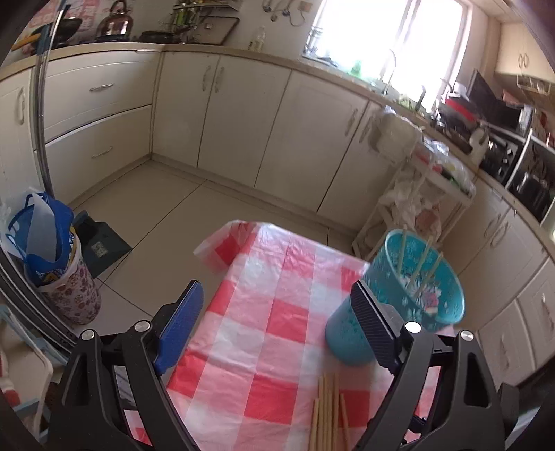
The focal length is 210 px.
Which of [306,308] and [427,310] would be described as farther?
[306,308]

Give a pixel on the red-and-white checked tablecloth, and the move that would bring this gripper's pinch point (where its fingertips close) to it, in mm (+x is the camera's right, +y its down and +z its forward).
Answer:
(264, 333), offset (-15, 103, 117)

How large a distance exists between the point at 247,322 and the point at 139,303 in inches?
22.33

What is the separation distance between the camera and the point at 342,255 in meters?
0.413

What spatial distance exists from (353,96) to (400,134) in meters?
0.275

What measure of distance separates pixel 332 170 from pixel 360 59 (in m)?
0.933

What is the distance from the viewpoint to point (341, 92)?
0.793m

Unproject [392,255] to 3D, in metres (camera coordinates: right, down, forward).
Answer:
(0.144, 0.037, 0.235)

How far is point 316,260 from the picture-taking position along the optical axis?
379mm

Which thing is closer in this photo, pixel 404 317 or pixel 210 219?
pixel 404 317

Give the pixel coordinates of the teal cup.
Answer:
(395, 305)

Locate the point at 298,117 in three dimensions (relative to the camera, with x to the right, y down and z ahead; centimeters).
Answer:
(10.6, -50.7, 91.2)

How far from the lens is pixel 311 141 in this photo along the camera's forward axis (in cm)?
96.4

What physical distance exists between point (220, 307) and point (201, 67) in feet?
3.705

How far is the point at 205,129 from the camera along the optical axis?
3.418ft

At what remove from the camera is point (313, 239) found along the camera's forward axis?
113.5 cm

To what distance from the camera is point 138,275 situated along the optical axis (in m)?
0.664

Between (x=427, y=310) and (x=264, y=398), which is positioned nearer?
(x=264, y=398)

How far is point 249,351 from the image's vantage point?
8.76 inches
